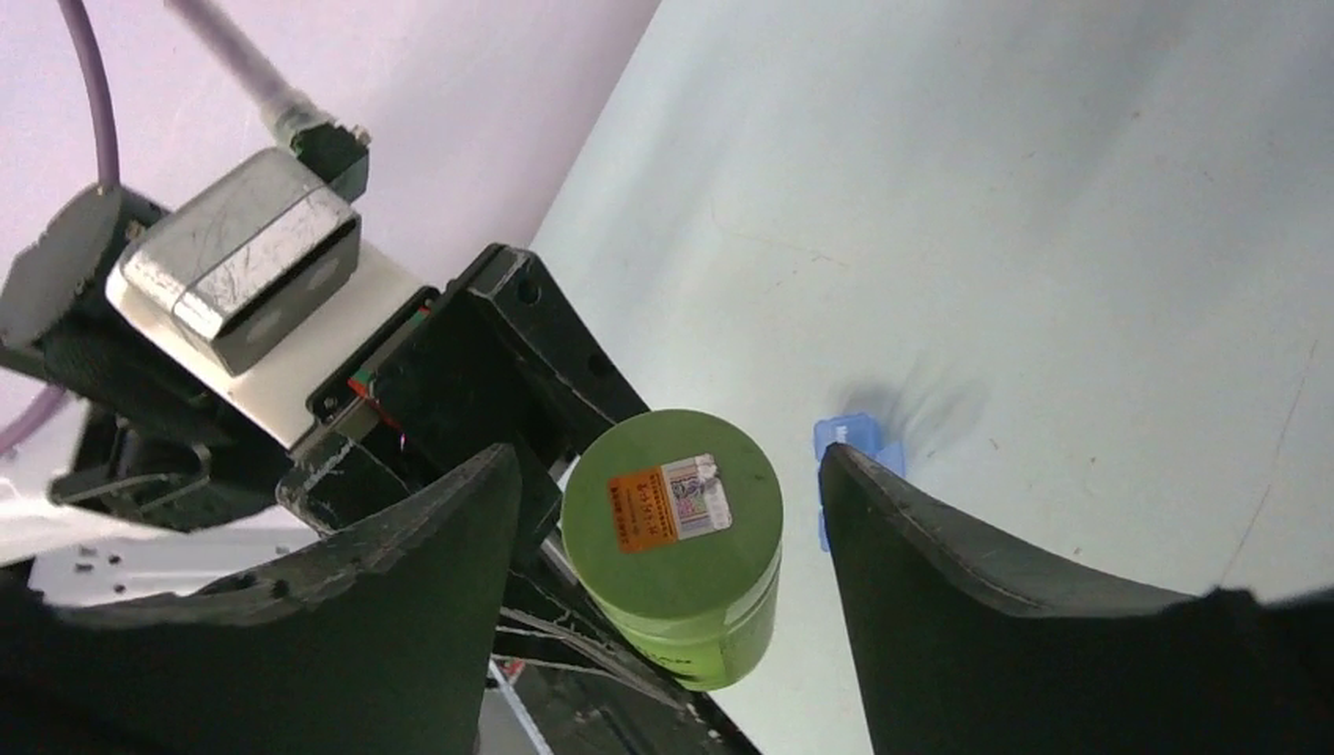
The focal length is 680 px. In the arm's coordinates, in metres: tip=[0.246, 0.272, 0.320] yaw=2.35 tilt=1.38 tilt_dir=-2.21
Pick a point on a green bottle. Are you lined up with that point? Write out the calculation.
Green bottle: at (674, 496)
Spot straight below the gripper: (678, 461)
Error right in the image ≈ -0.001 m
Error up in the image ≈ -0.008 m
Image right, in the arm's axes = (cos(yaw), sin(yaw)) = (cos(2.35), sin(2.35)) = (-0.703, 0.711)
Image up, in the arm's axes = (-sin(yaw), cos(yaw)) = (-0.711, -0.703)
Move = error right × image right + error up × image up = -0.001 × (-0.703, 0.711) + (-0.008) × (-0.711, -0.703) = (0.006, 0.005) m
New position = tip + move = (0.246, 0.272) + (0.006, 0.005) = (0.252, 0.277) m
Length of the move = √(0.006² + 0.005²) = 0.008 m
Lined up (within 0.02 m)? 0.008 < 0.02, so yes
